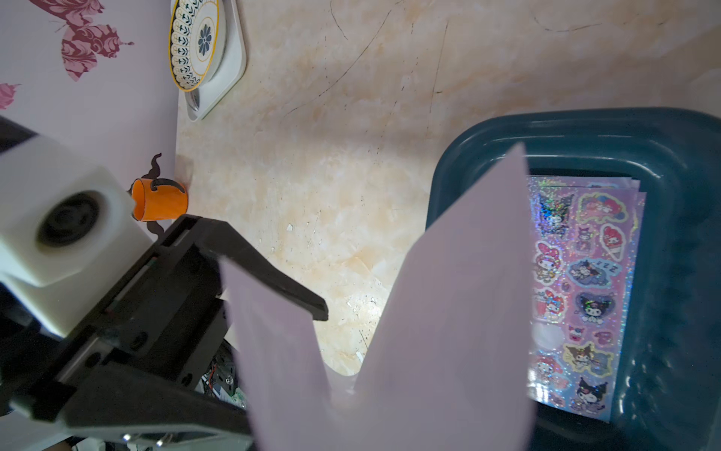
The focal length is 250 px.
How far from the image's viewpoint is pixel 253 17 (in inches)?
17.23

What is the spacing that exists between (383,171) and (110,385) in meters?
0.270

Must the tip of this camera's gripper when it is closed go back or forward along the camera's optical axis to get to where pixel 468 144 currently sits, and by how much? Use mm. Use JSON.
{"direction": "forward", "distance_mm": 98}

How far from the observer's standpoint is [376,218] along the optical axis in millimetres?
313

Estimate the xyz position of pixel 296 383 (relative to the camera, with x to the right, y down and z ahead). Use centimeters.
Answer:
(-1.6, 4.7, 7.6)

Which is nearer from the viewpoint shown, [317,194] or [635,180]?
[635,180]

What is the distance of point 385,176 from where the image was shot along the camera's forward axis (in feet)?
0.998

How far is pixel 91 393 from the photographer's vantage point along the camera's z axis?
9.7 cm

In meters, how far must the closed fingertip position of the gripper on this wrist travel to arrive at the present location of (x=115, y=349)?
0.106

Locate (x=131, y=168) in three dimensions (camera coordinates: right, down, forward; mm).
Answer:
(-546, -110, 624)

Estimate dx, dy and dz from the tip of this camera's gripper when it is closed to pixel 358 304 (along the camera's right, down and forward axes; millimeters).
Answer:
(8, 57, 237)

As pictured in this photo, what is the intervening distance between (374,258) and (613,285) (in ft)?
0.695

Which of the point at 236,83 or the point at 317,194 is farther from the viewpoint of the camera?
the point at 236,83

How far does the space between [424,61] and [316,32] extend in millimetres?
176

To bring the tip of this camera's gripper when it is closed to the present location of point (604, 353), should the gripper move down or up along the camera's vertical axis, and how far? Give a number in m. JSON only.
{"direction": "down", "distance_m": 0.047}

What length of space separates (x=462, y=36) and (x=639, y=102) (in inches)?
5.92

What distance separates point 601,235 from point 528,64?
145mm

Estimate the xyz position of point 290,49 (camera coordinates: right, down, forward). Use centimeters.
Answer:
(-9.3, -23.9, 38.7)

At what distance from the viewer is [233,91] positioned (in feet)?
1.570

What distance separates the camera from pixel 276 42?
40.6 cm

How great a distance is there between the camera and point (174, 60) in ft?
1.797

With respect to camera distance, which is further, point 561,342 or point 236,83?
point 236,83

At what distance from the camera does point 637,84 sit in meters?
0.185

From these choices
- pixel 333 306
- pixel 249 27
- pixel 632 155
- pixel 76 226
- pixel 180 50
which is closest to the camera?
pixel 76 226

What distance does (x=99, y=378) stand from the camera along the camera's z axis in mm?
100

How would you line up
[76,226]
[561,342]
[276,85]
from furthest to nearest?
[276,85], [561,342], [76,226]
